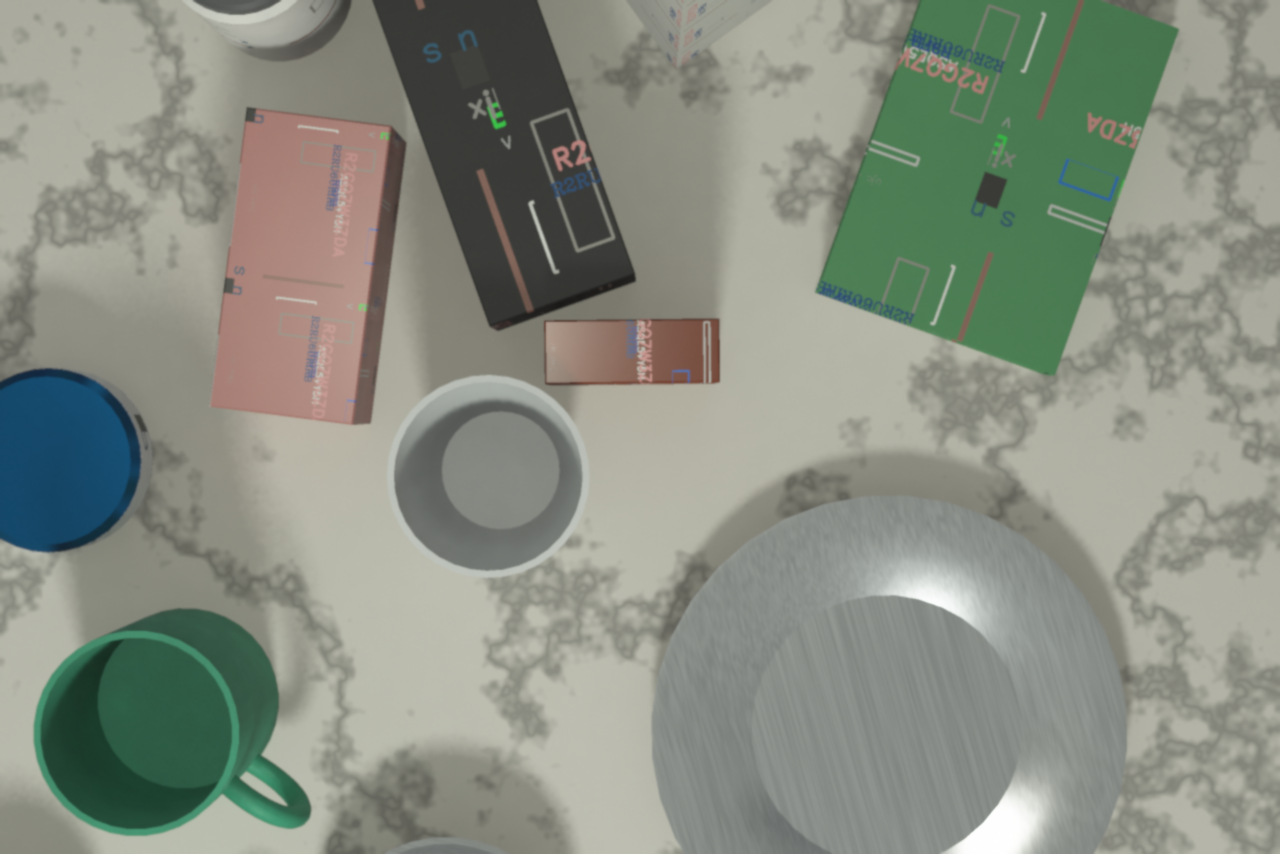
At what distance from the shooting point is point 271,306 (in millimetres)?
1082

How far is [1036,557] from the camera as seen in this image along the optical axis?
114.0cm

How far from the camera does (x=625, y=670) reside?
3.795 feet

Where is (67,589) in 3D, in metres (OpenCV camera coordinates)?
(-0.271, 0.077, 1.156)

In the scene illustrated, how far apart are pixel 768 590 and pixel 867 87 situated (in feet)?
0.792

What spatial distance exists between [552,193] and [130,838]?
36.7 centimetres

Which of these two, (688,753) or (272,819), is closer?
(272,819)

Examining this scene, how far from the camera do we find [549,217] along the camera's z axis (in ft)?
3.565

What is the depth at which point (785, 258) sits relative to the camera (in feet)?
3.789

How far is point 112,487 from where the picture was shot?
1.121 meters

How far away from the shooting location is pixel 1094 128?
3.716ft

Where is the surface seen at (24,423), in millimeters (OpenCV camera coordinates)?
(-282, -2, 1121)

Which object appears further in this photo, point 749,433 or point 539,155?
point 749,433

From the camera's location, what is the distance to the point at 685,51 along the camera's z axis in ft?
3.644

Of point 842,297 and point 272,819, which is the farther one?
point 842,297

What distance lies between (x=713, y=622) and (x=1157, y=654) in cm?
21.1

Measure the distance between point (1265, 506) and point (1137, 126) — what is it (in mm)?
190

